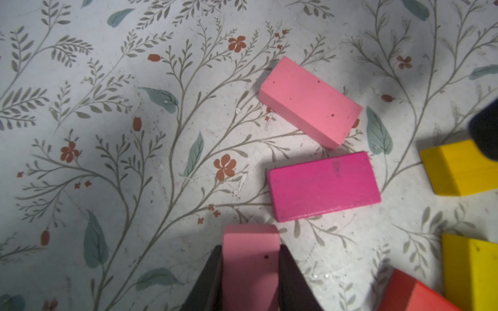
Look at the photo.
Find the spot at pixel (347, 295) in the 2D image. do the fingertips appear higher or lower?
higher
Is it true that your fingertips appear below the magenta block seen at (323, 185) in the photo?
yes
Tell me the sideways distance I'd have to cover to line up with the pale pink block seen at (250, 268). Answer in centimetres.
0.1 centimeters right
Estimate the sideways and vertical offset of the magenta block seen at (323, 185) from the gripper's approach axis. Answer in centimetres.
4.2 centimeters right and 2.9 centimeters up
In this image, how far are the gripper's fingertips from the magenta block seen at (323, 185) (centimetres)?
5.4 centimeters
